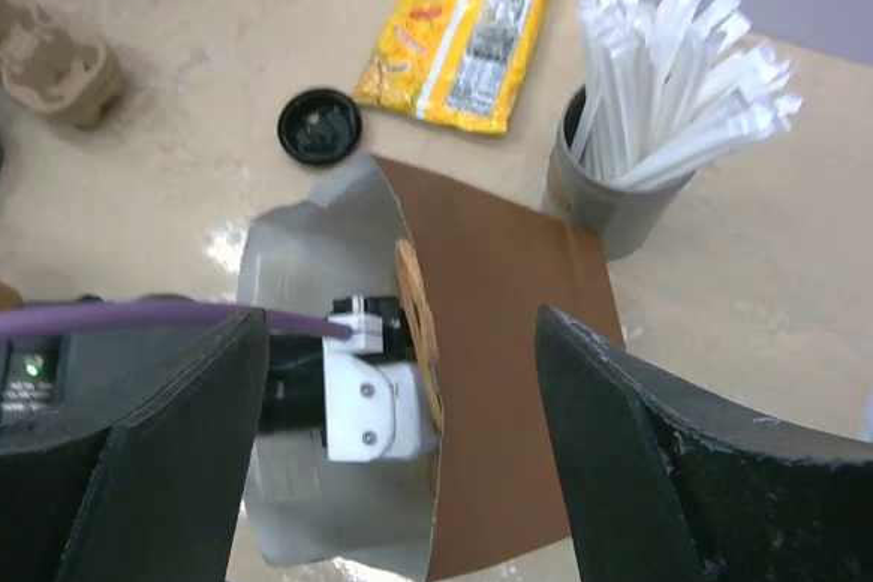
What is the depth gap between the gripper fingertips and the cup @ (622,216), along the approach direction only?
22.8 centimetres.

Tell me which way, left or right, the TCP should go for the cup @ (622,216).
Right.

